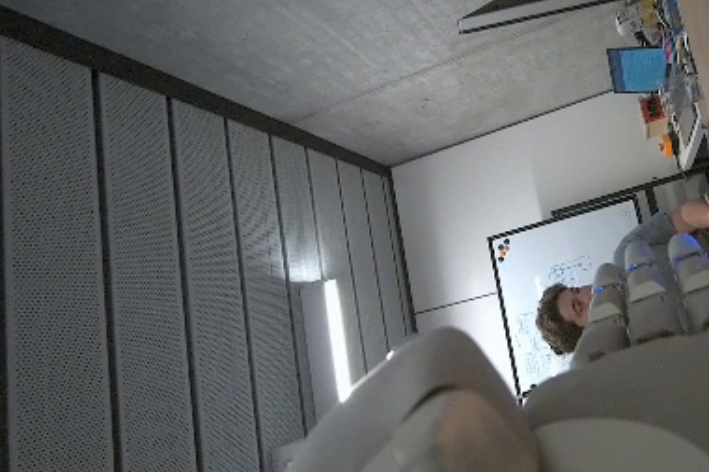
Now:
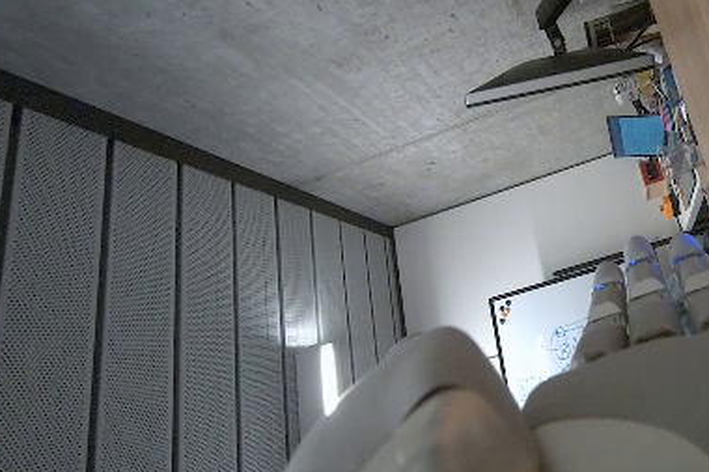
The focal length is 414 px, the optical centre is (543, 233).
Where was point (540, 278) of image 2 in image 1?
[538, 217]
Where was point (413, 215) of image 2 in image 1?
[410, 154]
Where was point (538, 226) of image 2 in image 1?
[536, 166]
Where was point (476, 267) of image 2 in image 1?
[475, 207]
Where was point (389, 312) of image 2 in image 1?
[389, 251]
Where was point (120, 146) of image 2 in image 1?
[105, 78]
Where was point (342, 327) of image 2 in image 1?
[344, 264]
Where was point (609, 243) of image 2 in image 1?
[608, 184]
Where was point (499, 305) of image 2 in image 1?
[497, 243]
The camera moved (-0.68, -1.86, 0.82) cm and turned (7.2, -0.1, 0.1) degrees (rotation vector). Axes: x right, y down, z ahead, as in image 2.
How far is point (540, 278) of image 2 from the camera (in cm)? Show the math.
In image 1: (538, 217)
Lens distortion: small
Corrected for the turn = (538, 217) rotated by (-7.2, 0.1, -0.1) degrees = (539, 269)
Shift in y = 269 - 278 = -9 px, too small to triangulate
Depth ≈ 255.8 cm
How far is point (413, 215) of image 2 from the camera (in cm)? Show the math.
In image 1: (410, 154)
Lens distortion: small
Corrected for the turn = (410, 154) rotated by (-7.2, 0.1, -0.1) degrees = (413, 207)
Shift in y = 207 - 215 = -8 px, too small to triangulate
Depth ≈ 266.0 cm
